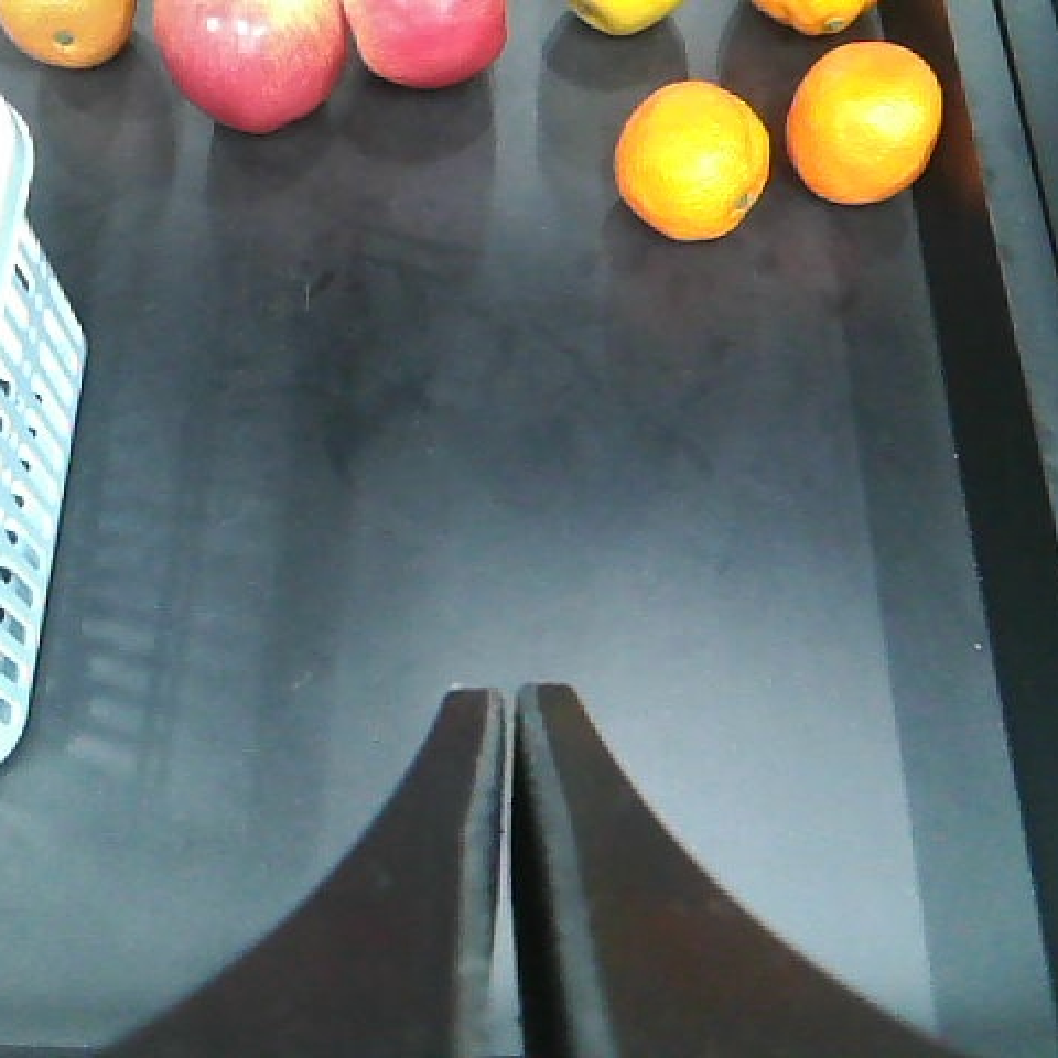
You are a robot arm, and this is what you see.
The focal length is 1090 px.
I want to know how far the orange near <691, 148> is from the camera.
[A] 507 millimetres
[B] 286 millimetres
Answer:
[A]
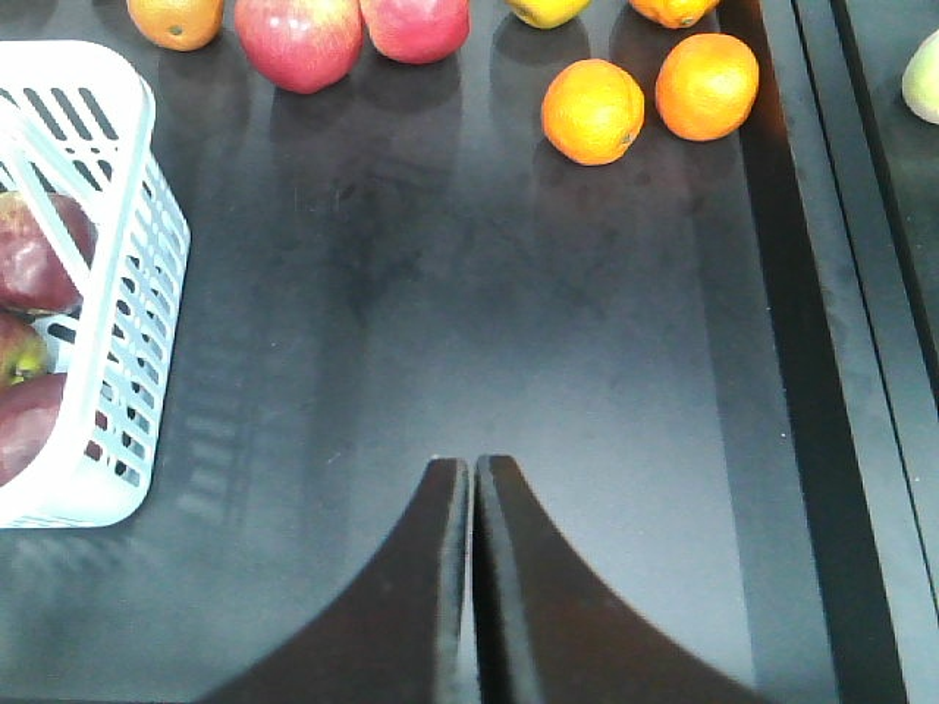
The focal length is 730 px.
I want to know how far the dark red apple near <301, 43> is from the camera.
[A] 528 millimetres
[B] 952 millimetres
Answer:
[A]
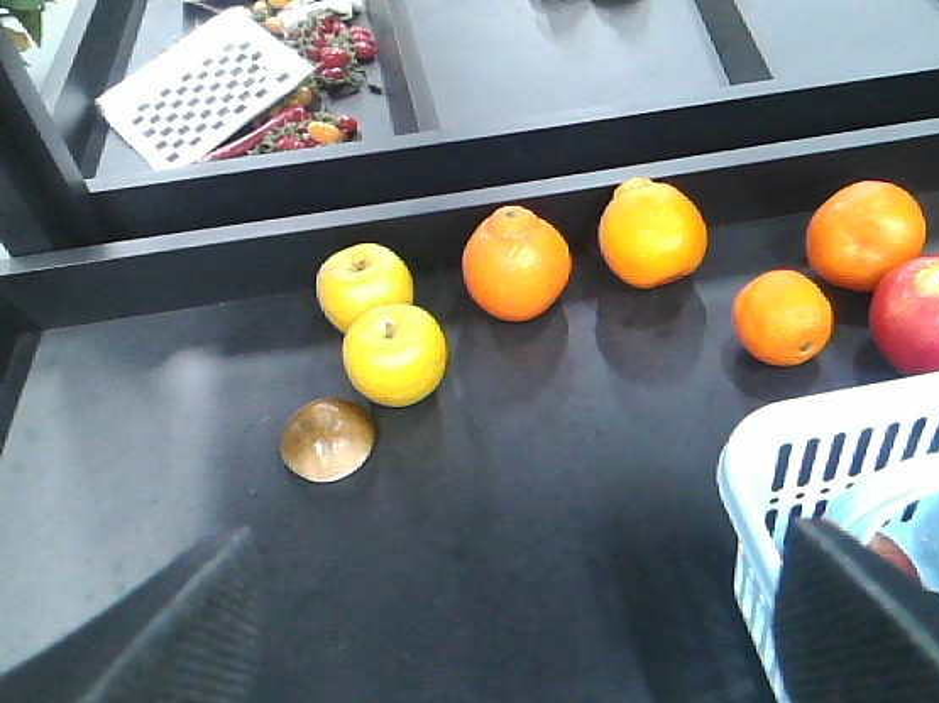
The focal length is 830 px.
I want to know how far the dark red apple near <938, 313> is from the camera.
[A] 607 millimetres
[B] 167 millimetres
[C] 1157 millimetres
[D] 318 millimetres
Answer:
[A]
